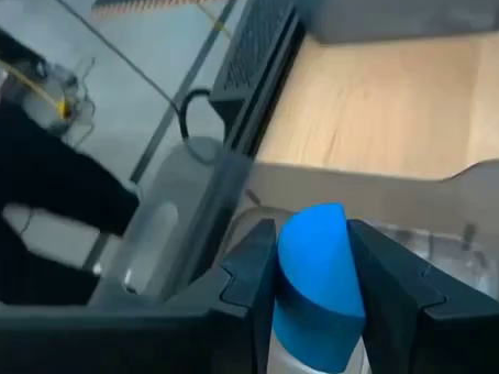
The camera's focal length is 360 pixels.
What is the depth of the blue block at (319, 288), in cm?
9.1
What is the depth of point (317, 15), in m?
0.31
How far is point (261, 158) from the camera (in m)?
0.30
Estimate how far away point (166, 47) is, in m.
2.04
